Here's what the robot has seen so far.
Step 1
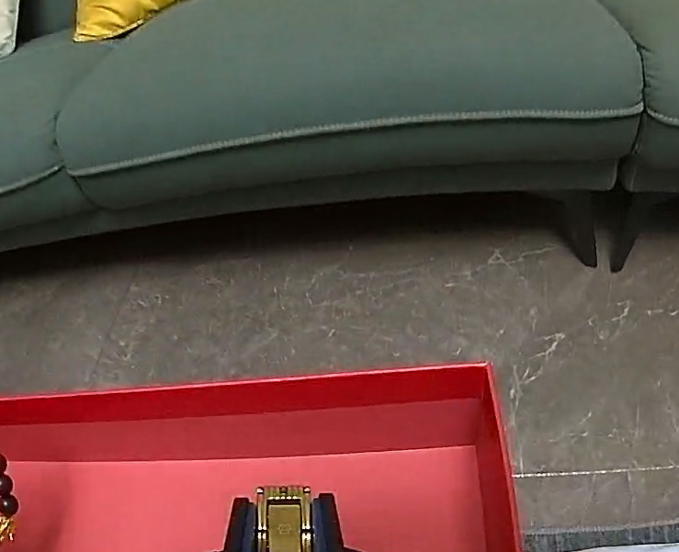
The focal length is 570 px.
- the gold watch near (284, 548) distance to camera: 4.0 inches
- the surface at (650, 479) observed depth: 21.7 inches
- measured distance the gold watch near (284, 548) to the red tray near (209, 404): 3.9 inches
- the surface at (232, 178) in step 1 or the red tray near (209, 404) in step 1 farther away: The surface at (232, 178) in step 1
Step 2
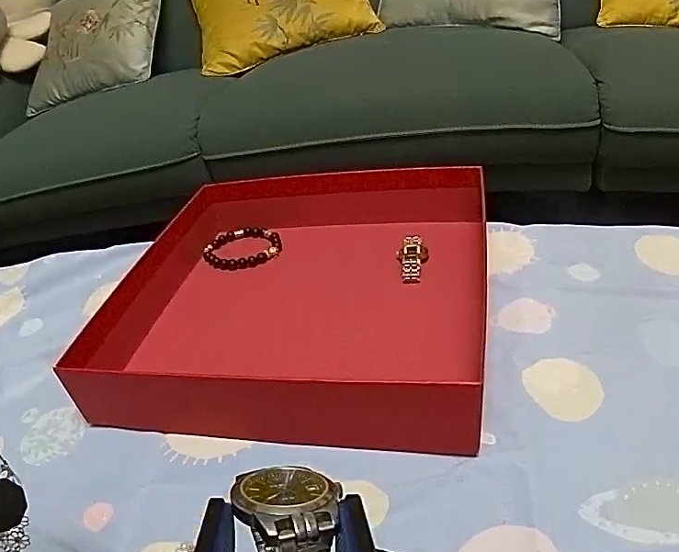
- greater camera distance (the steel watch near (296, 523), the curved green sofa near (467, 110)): The curved green sofa
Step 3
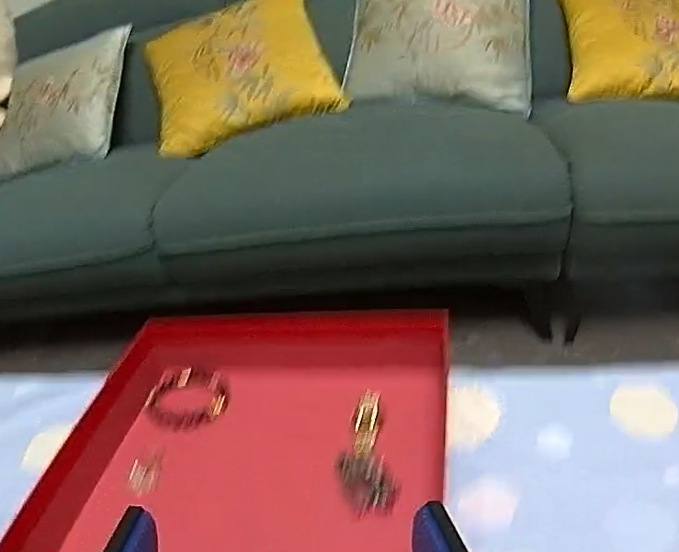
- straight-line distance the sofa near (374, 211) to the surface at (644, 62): 28.9 inches
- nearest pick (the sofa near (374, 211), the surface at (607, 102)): The sofa near (374, 211)
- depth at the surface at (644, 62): 41.0 inches
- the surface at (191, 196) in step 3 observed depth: 38.3 inches
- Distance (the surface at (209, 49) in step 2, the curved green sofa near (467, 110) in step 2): 27.1 inches
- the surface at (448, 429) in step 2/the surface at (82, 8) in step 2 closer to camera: The surface at (448, 429) in step 2
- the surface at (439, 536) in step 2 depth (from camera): 9.1 inches
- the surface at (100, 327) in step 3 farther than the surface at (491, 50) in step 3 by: 8.9 inches
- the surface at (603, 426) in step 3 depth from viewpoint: 13.5 inches
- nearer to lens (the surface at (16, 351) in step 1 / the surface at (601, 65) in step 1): The surface at (601, 65) in step 1
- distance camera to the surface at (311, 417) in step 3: 15.5 inches
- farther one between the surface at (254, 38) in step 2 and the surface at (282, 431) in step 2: The surface at (254, 38) in step 2
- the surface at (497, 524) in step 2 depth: 9.1 inches
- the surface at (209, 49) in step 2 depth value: 49.6 inches
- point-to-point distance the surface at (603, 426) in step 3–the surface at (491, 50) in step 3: 38.9 inches
